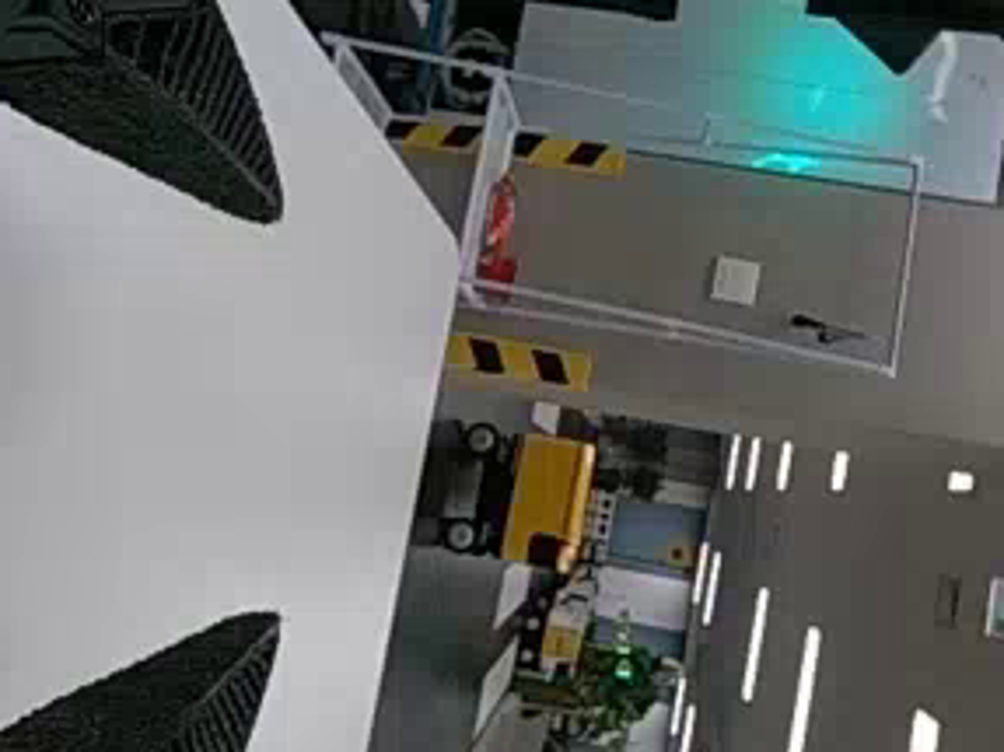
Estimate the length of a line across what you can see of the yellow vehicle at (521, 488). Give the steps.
True span ≈ 69.2 cm
Edges: (508, 557), (532, 434)
Span in pixels = √((532 - 508)² + (557 - 434)²) = 125 px
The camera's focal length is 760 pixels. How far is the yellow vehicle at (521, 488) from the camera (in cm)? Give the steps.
Depth = focal length · true span / span in pixels = 760 · 69.2 / 125 = 420.7 cm
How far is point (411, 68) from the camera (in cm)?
236.0
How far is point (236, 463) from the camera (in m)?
0.337
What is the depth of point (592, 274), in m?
2.212
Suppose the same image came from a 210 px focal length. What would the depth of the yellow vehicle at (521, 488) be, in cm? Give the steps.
Depth = focal length · true span / span in pixels = 210 · 69.2 / 125 = 116.3 cm
